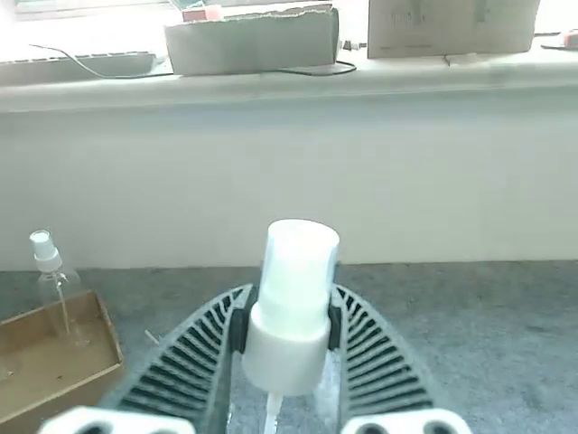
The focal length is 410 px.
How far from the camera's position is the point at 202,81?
43.3 cm

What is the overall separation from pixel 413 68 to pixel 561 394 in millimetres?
343

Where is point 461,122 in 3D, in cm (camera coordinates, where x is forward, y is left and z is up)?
(47.2, -18.7, 11.0)

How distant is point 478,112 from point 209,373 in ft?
1.51

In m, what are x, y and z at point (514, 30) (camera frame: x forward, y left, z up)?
(0.436, -0.229, 0.200)

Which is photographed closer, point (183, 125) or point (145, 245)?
point (183, 125)

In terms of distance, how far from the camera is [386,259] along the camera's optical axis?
0.57m

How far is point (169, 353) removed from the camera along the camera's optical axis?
0.310 ft

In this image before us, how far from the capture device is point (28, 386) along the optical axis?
424mm

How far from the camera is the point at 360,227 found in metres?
0.55

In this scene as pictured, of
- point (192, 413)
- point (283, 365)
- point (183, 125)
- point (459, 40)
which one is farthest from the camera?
point (183, 125)

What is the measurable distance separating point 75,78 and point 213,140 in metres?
0.16

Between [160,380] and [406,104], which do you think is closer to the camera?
[160,380]

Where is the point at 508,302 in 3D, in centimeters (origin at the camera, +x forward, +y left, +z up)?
(48.6, -24.9, -10.1)

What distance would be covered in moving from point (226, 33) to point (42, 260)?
0.965 ft

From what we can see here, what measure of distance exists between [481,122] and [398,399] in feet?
1.49

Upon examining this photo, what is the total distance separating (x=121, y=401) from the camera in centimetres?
8.0

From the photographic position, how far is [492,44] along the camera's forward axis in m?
0.45

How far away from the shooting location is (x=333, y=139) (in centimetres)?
49.1

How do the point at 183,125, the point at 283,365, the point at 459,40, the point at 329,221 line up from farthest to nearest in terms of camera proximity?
1. the point at 329,221
2. the point at 183,125
3. the point at 459,40
4. the point at 283,365

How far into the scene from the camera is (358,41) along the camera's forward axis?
52.6 centimetres
